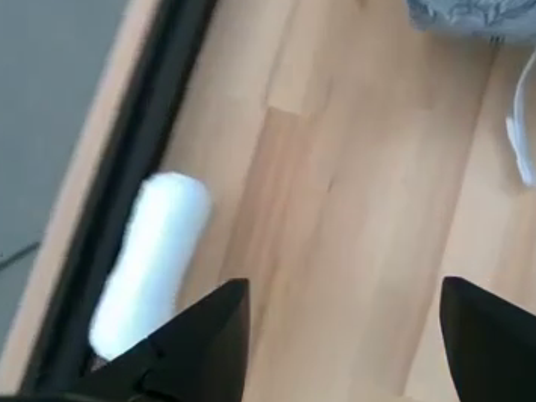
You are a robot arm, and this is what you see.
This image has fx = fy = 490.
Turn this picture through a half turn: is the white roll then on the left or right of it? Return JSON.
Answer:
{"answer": "right"}
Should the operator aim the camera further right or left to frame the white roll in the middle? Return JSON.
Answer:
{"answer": "left"}
